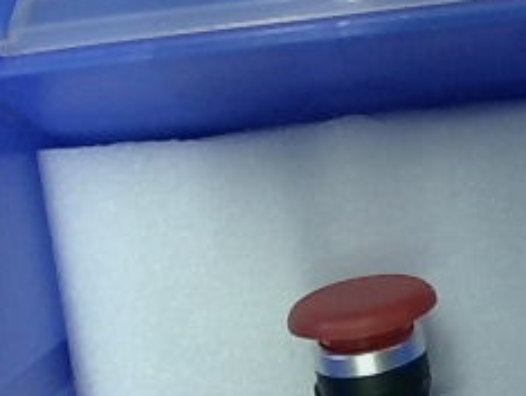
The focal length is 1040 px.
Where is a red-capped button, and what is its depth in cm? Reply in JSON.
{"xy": [356, 316], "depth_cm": 25.0}
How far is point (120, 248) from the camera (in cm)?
28.0
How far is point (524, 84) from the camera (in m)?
0.273
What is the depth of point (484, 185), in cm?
27.8
